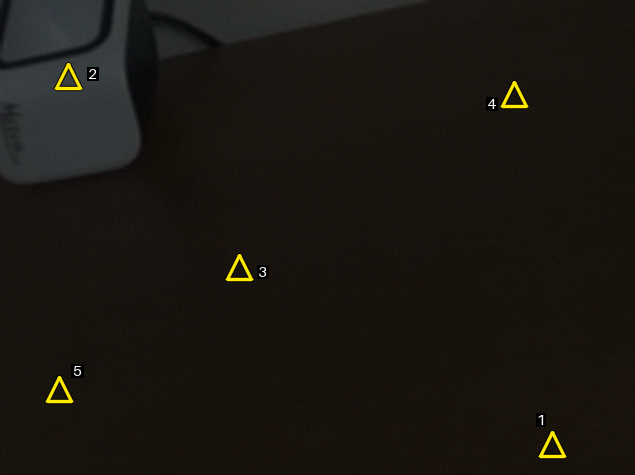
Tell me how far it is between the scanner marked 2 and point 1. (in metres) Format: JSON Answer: {"result_m": 0.309}
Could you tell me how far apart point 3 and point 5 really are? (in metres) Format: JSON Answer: {"result_m": 0.093}
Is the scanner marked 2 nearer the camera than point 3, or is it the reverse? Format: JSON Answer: {"result": "point 3"}
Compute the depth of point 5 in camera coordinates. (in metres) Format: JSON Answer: {"result_m": 0.378}
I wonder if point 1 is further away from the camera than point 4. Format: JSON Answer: {"result": false}
